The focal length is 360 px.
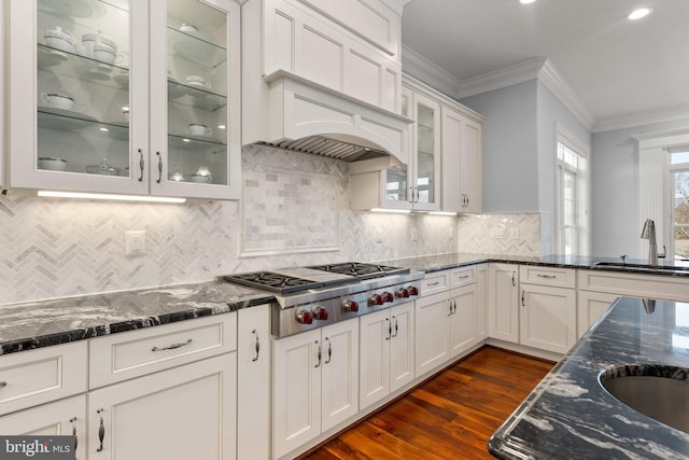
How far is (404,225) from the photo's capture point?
350cm

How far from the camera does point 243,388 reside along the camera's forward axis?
63.9 inches

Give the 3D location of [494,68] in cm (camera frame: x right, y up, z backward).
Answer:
(162, 174, -385)

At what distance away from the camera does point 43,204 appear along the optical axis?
5.22 ft

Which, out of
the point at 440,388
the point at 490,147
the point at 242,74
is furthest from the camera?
the point at 490,147

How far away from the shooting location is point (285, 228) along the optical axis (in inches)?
97.2

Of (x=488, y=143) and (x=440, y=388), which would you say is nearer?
(x=440, y=388)

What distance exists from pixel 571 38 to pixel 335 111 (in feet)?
8.56

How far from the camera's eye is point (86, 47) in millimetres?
1494

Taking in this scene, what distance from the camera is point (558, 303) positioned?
128 inches

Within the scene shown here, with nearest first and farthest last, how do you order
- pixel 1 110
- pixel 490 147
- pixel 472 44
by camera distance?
1. pixel 1 110
2. pixel 472 44
3. pixel 490 147

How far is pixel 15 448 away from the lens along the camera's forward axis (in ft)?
3.54

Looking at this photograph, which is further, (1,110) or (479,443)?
(479,443)

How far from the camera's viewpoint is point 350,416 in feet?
6.97

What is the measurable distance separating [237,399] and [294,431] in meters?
0.41

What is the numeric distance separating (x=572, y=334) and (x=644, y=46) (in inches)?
112

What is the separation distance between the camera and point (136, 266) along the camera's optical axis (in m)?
1.83

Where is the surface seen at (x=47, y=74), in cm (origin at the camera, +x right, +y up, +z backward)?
(-116, 61, -139)

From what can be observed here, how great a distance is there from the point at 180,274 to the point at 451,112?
9.74ft

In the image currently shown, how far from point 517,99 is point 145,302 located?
395cm

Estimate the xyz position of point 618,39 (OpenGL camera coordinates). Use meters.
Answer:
(2.53, 1.76, -3.29)

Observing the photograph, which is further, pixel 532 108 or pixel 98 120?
pixel 532 108

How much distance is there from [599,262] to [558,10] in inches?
87.3
